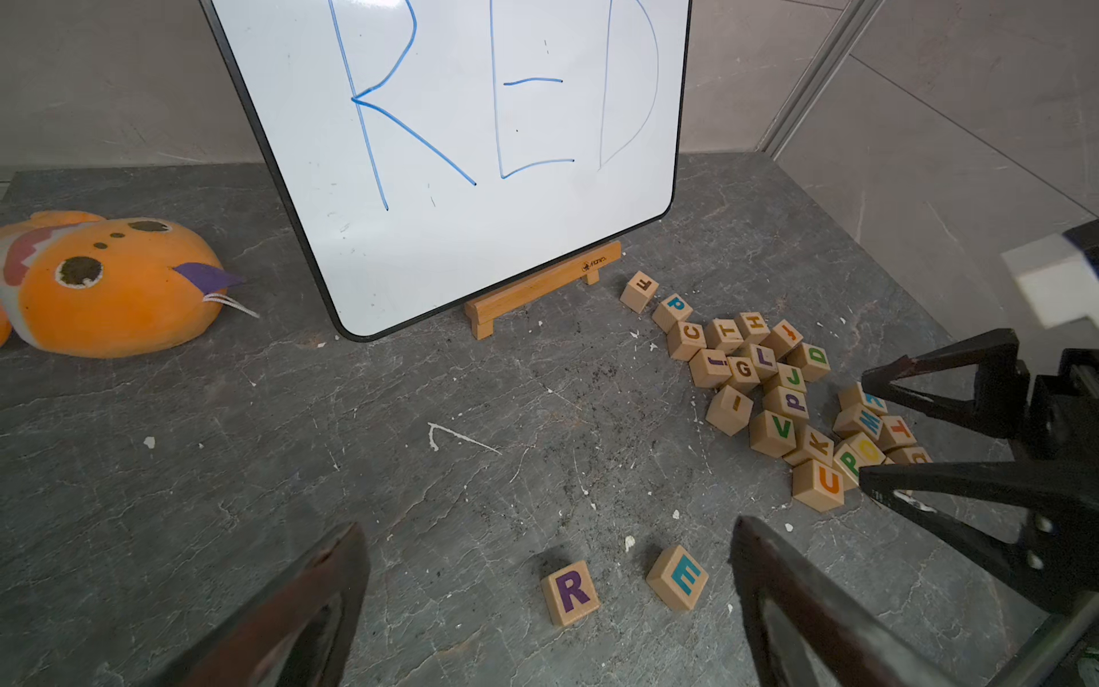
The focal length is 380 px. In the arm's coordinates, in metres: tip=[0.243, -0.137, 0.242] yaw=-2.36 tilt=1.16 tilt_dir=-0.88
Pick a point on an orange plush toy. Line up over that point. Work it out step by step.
Orange plush toy: at (109, 287)
Going straight down, the gripper lands at: (484, 621)
Gap right in the image ≈ -0.278 m
Gap up in the image ≈ 0.166 m
Image right, in the arm's axes = (cos(yaw), sin(yaw)) = (cos(-2.36), sin(-2.36)) = (-0.710, -0.704)
Image up, in the arm's axes = (-sin(yaw), cos(yaw)) = (0.704, -0.710)
Move = gap right * image right + gap up * image up = -0.278 * (-0.710, -0.704) + 0.166 * (0.704, -0.710) = (0.314, 0.078) m
Target = tip + move = (0.243, -0.137) + (0.314, 0.078) = (0.557, -0.059) m
Length of the move = sqrt(0.314^2 + 0.078^2) = 0.324 m
Lined up before moving (within 0.02 m)? 0.324 >= 0.02, so no
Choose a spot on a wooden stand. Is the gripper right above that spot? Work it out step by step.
Wooden stand: at (528, 289)
Going straight down, the gripper lands at: (484, 621)
Gap right in the image ≈ 0.015 m
Gap up in the image ≈ 0.245 m
Image right, in the arm's axes = (cos(yaw), sin(yaw)) = (cos(-2.36), sin(-2.36)) = (-0.710, -0.704)
Image up, in the arm's axes = (-sin(yaw), cos(yaw)) = (0.704, -0.710)
Move = gap right * image right + gap up * image up = 0.015 * (-0.710, -0.704) + 0.245 * (0.704, -0.710) = (0.162, -0.185) m
Target = tip + move = (0.243, -0.137) + (0.162, -0.185) = (0.405, -0.322) m
Length of the move = sqrt(0.162^2 + (-0.185)^2) = 0.246 m
Lined up (within 0.02 m)? 0.246 >= 0.02, so no
